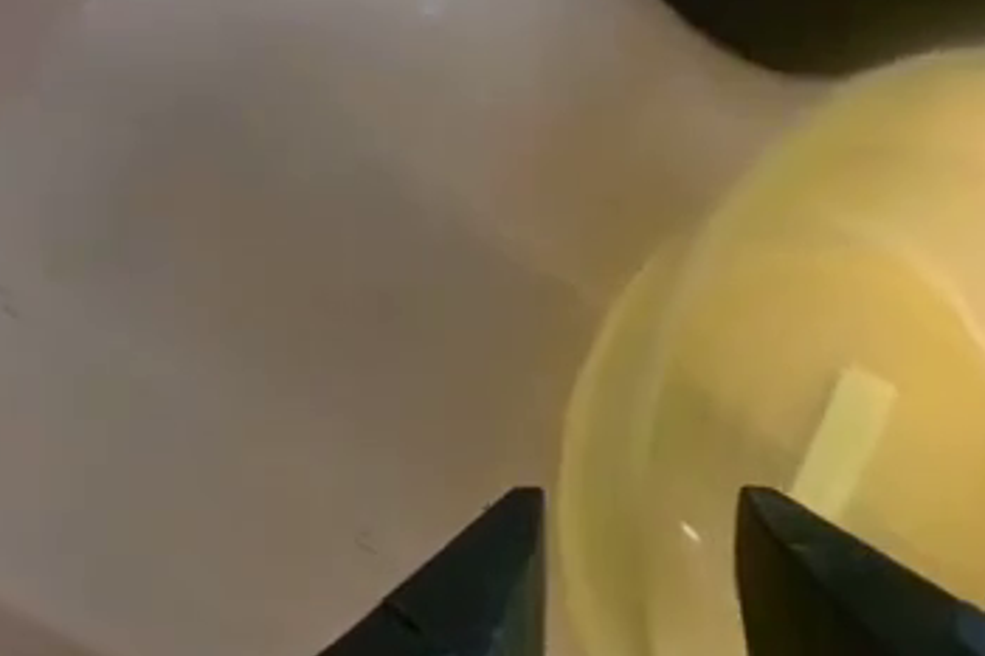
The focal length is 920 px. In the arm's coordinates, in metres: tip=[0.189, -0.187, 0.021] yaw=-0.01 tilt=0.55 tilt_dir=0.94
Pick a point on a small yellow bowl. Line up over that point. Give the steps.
Small yellow bowl: pixel (947, 446)
Going straight down, the gripper lands at: (558, 525)
Offset right in the picture ≈ 0.081 m
Offset up in the picture ≈ 0.013 m
Picture right, in the arm's axes = (cos(yaw), sin(yaw)) = (cos(-0.01), sin(-0.01)) = (1.000, -0.010)
Picture up, in the arm's axes = (-sin(yaw), cos(yaw)) = (0.010, 1.000)
Move = offset right × picture right + offset up × picture up = 0.081 × (1.000, -0.010) + 0.013 × (0.010, 1.000) = (0.081, 0.012) m
Target = tip + move = (0.189, -0.187) + (0.081, 0.012) = (0.270, -0.175) m
Distance to move = √(0.081² + 0.012²) = 0.082 m
Lined up already (within 0.02 m)? 0.082 ≥ 0.02, so no
